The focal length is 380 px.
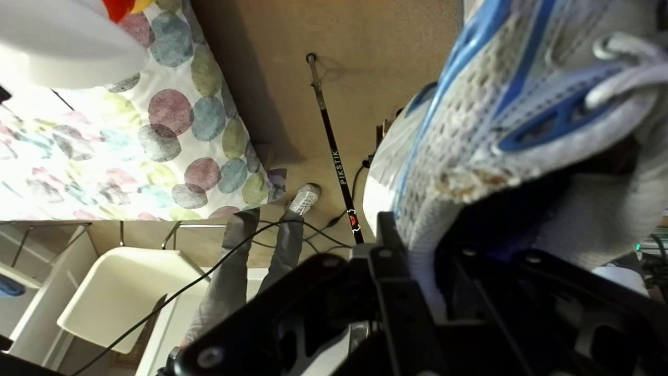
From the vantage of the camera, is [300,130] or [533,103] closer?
[533,103]

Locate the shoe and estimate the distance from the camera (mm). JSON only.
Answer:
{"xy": [480, 120], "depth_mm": 107}

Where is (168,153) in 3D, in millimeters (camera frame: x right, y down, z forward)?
(-536, -118, 1218)

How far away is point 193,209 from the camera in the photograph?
1.43m

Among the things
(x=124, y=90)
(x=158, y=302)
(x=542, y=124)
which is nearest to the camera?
(x=542, y=124)

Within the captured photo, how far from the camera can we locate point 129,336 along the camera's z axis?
6.425ft

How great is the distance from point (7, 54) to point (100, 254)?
3086 millimetres

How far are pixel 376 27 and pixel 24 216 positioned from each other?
1.69 m

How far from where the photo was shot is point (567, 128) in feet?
0.32

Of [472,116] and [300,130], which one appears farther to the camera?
[300,130]

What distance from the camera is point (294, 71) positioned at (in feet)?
4.51

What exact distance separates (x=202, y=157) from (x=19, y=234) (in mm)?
2304

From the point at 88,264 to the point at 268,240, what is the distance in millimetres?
1354

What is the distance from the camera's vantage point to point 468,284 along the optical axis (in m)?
0.11

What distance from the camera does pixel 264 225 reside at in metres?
2.21

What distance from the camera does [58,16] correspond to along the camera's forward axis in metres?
0.15

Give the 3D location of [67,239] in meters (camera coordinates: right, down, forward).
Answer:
(-1.865, 0.340, 2.649)

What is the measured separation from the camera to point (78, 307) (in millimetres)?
1675
